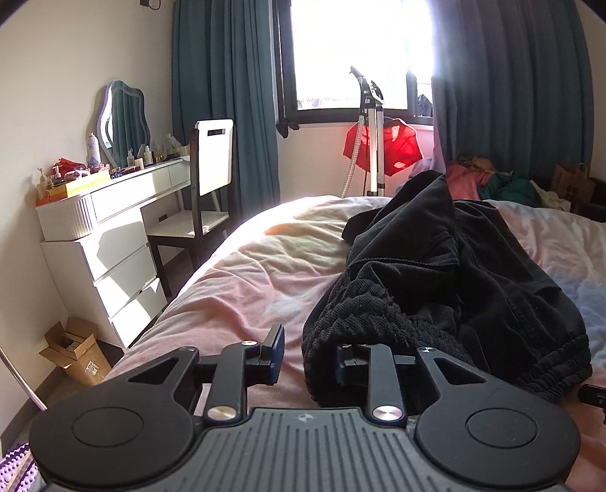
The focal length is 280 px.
As far as I can tell, the surface at (276, 47) is 53 inches from the camera.
The surface at (153, 343) and the surface at (401, 415) differ in depth, and the closer of them is the surface at (401, 415).
The distance between the lens and the surface at (467, 152) is 54 inches.
Going straight from the surface at (410, 141) to the surface at (153, 343) covers 52 inches.
The direct distance between the surface at (371, 391) and the surface at (467, 152) works out to 68 inches.
In the depth comparison of the surface at (500, 134) and the surface at (371, 391), the closer one is the surface at (371, 391).
